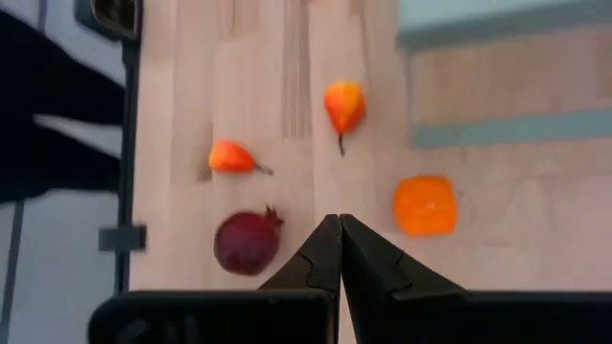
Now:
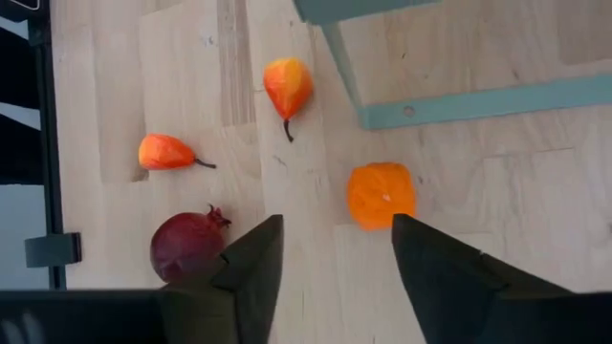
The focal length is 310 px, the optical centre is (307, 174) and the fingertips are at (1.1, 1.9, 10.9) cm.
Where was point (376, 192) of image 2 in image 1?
[421, 201]
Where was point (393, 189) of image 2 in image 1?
[437, 199]
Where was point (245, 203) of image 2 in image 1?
[297, 206]
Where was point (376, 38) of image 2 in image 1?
[428, 69]
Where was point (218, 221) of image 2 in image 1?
[274, 220]
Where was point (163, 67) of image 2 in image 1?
[233, 87]
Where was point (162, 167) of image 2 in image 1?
[226, 170]
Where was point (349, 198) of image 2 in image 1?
[395, 205]
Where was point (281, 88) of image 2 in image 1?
[339, 107]
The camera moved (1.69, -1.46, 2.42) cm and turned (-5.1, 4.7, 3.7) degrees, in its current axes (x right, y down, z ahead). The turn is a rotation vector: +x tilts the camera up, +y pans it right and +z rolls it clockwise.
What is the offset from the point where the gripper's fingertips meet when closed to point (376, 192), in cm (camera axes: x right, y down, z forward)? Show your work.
In image 1: (421, 201)
Lens distortion: small
Without the rotation = (421, 201) rotated by (5.1, -4.7, -3.7) degrees = (393, 167)
Shift in y = 167 - 192 = -25 px
Pixels from centre = 167 - 174 = -7 px
Depth = (focal length * move down - pixels from centre * move ahead) / shift = (310 * (-1.46) - (-7) * 2.42) / (-25) = (-452.6 - (-16.94)) / (-25) = -435.66 / (-25) = 17.4 cm
Right of the camera = (x - centre x) * depth / focal length = (376 - 307) * 17.4 / 310 = 3.9 cm
Down from the camera = (y - centre y) * depth / focal length = (192 - 174) * 17.4 / 310 = 1.0 cm
Offset = (right, down, depth) - fingertips = (3.9, 1.0, 17.4) - (1.1, 1.9, 10.9) = (2.8, -0.9, 6.5) cm
Is that point where the fingertips would close? no
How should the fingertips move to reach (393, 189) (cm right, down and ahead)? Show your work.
In image 1: (437, 199)
Lens distortion: small
Without the rotation = (437, 199) rotated by (5.1, -4.7, -3.7) degrees = (408, 164)
Shift in y = 164 - 189 = -25 px
Pixels from centre = 164 - 174 = -10 px
Depth = (focal length * move down - pixels from centre * move ahead) / shift = (310 * (-1.46) - (-10) * 2.42) / (-25) = (-452.6 - (-24.2)) / (-25) = -428.4 / (-25) = 17.1 cm
Right of the camera = (x - centre x) * depth / focal length = (393 - 307) * 17.1 / 310 = 4.7 cm
Down from the camera = (y - centre y) * depth / focal length = (189 - 174) * 17.1 / 310 = 0.8 cm
Offset = (right, down, depth) - fingertips = (4.7, 0.8, 17.1) - (1.1, 1.9, 10.9) = (3.6, -1.1, 6.2) cm
Is that point where the fingertips would close? no
